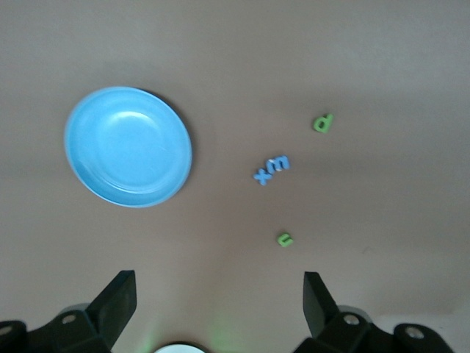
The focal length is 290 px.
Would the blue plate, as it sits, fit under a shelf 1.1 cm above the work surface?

No

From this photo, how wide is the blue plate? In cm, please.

About 20.1 cm

